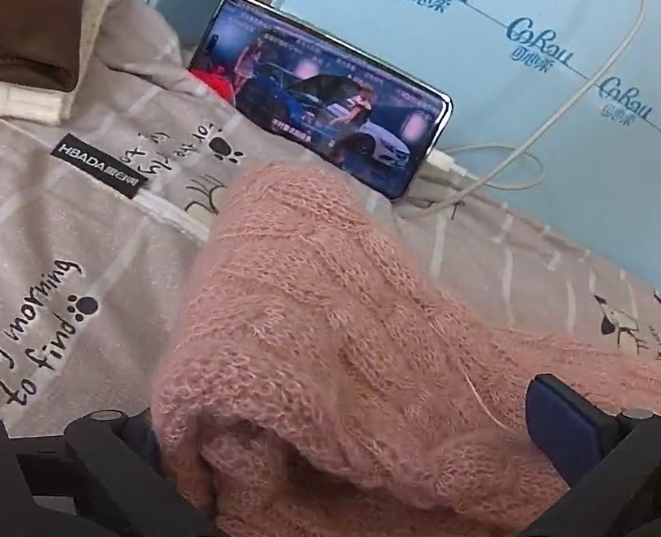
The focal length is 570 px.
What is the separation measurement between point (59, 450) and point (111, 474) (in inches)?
0.59

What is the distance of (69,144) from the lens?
0.23 m

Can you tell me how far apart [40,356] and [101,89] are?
184 mm

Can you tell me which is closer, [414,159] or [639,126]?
[414,159]

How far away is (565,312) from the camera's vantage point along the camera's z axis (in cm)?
31.2

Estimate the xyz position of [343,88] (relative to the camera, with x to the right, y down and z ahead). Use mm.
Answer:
(7, -106, 327)

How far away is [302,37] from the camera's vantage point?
0.32 metres

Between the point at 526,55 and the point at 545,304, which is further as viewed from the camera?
the point at 526,55

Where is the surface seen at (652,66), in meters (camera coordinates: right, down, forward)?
(0.235, -0.149, 0.354)

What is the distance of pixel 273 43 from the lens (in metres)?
0.33

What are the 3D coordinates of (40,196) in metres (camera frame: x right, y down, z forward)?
(-0.109, -0.026, 0.193)

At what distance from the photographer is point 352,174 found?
1.105 ft

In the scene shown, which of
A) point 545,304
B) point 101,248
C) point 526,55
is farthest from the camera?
point 526,55

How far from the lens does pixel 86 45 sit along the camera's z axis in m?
0.27

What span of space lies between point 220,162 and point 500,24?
0.20m

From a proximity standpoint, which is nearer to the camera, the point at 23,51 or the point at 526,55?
the point at 23,51

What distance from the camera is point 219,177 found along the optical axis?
0.27 meters

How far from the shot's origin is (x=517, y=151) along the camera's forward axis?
38.5 centimetres

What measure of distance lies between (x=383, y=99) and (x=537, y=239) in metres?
0.15

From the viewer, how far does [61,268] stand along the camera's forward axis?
17.0 centimetres

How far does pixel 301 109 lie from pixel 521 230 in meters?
0.17

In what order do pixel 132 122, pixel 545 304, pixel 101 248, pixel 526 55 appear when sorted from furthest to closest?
pixel 526 55, pixel 545 304, pixel 132 122, pixel 101 248

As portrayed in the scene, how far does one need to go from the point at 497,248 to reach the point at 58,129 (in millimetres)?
253
